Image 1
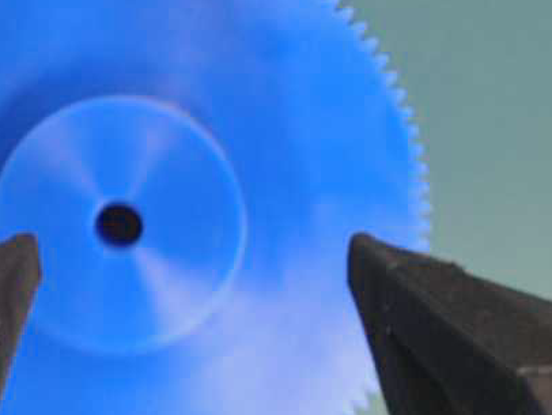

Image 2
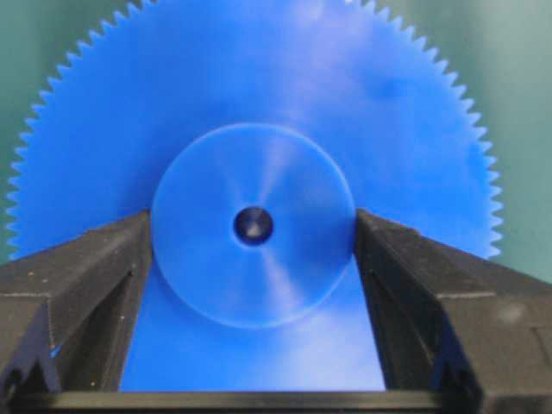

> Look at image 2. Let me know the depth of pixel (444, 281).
4.0 inches
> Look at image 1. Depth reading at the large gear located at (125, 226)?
8.1 inches
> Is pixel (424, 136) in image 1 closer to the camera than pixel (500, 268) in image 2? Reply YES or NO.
NO
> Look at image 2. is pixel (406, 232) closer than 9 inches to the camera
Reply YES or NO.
YES
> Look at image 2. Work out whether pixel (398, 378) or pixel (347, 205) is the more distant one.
pixel (347, 205)
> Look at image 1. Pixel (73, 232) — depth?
7.8 inches
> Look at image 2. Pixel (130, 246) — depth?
5.7 inches
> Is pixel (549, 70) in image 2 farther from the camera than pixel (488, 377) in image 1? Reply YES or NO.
YES
